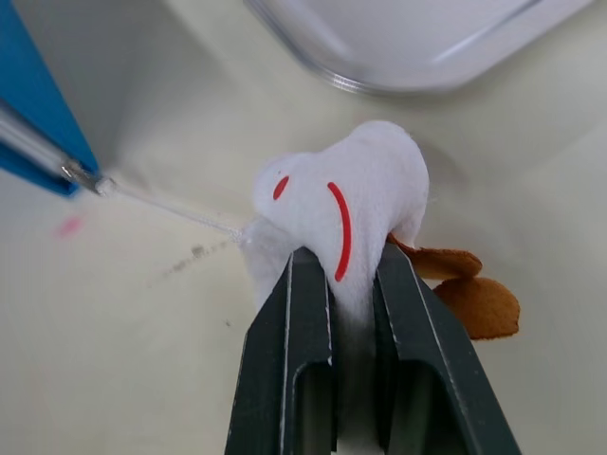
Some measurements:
Q: Can you tell if the spot at (x=298, y=160) is closer to the camera than the spot at (x=297, y=279)?
A: no
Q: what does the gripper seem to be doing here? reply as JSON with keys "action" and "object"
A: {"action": "gripping", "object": "white fabric item with red marks"}
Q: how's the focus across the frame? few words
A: soft overall, background blurry
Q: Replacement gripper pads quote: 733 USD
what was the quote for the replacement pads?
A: The quote was 733 USD.
Q: Under 10 cm from the camera, the spot at (x=345, y=212)?
A: yes
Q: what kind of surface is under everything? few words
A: pale off-white surface with a few stains
Q: Is distance camera to the spot at (x=145, y=336) smaller than 20 cm?
A: yes
